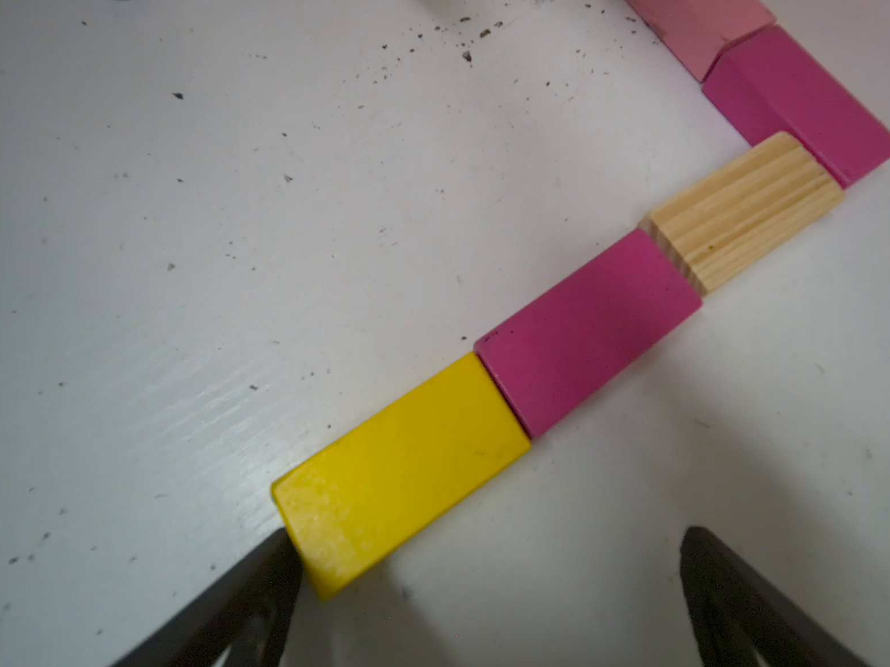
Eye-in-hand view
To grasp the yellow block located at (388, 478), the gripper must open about 2.8 cm.
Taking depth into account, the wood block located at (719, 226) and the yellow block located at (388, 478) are 11.8 cm apart.
